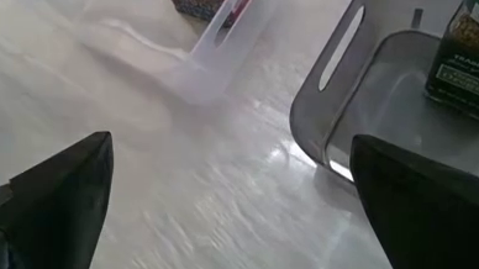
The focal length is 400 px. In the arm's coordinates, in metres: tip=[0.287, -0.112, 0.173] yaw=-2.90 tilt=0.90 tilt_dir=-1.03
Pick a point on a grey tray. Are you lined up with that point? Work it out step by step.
Grey tray: at (353, 104)
Where the gripper would land if it went straight down: (312, 231)
Error right in the image ~ 0.039 m
Error up in the image ~ 0.082 m
Image right, in the arm's axes = (cos(yaw), sin(yaw)) = (cos(-2.90), sin(-2.90)) = (-0.971, -0.239)
Image up, in the arm's axes = (-sin(yaw), cos(yaw)) = (0.239, -0.971)
Move = error right * image right + error up * image up = 0.039 * (-0.971, -0.239) + 0.082 * (0.239, -0.971) = (-0.018, -0.089) m
Goal = tip + move = (0.287, -0.112) + (-0.018, -0.089) = (0.269, -0.201) m
Length of the move = sqrt((-0.018)**2 + (-0.089)**2) = 0.091 m
Lined up (within 0.02 m)? 0.091 >= 0.02, so no
